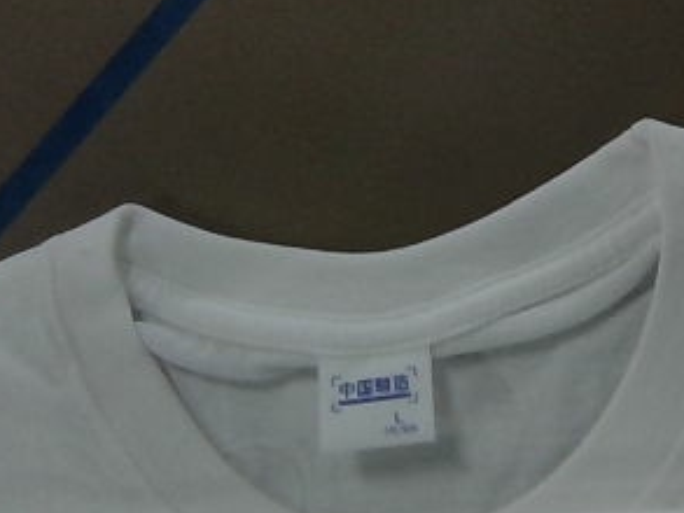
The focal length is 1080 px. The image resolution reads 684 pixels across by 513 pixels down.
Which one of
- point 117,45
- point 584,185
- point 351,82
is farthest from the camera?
point 117,45

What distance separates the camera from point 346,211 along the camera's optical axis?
0.991 feet

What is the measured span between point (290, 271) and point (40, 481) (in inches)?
3.55

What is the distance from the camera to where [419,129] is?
0.969ft

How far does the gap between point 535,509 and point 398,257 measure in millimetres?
75

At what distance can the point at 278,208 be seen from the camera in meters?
0.308

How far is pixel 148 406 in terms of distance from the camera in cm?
31.5

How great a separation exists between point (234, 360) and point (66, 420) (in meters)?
0.050

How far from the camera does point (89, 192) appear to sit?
1.068ft

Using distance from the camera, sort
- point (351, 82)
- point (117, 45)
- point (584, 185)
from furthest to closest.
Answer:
point (117, 45), point (351, 82), point (584, 185)

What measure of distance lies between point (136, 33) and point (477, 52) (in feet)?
0.332

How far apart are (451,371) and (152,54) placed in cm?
12.6

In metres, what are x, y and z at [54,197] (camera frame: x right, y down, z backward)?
(-0.082, -0.018, -0.329)

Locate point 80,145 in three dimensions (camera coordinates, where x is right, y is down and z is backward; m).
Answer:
(-0.075, -0.033, -0.326)

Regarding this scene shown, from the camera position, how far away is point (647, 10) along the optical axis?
10.82 inches

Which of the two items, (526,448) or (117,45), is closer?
(526,448)

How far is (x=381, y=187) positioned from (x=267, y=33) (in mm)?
56

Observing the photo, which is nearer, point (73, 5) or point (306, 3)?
point (306, 3)

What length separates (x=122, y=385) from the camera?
1.034 ft

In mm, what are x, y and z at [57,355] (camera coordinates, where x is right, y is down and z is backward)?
(-78, 27, -319)

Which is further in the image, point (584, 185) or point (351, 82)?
point (351, 82)

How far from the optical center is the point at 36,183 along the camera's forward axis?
330 mm

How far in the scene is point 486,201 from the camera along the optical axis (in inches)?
11.43
